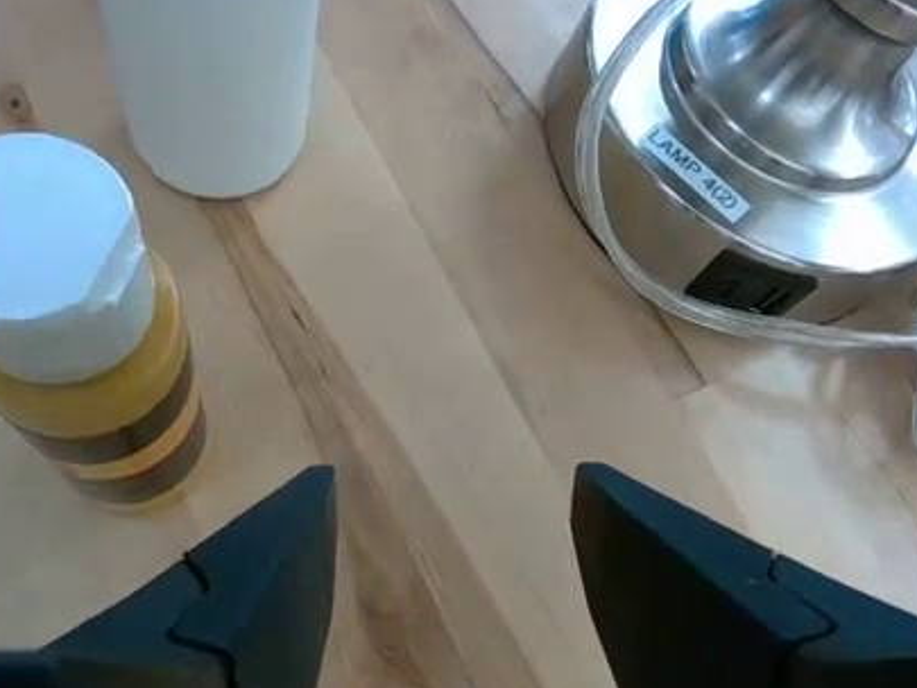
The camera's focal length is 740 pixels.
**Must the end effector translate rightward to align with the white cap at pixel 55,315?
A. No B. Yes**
A.

